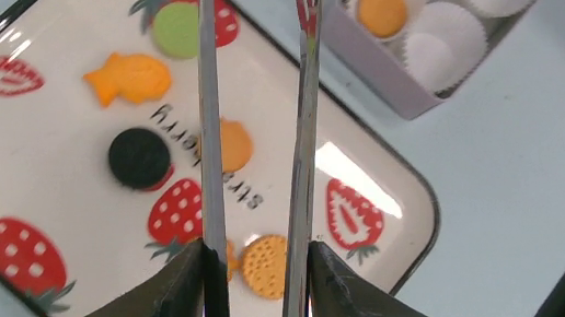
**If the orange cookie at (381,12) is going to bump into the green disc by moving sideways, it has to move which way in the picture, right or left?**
left

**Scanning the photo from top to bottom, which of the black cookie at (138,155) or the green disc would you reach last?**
the black cookie

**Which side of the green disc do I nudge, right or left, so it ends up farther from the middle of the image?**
right

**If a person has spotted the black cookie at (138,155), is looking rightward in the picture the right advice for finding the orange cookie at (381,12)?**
yes

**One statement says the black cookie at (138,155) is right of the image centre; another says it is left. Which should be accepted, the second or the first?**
the second

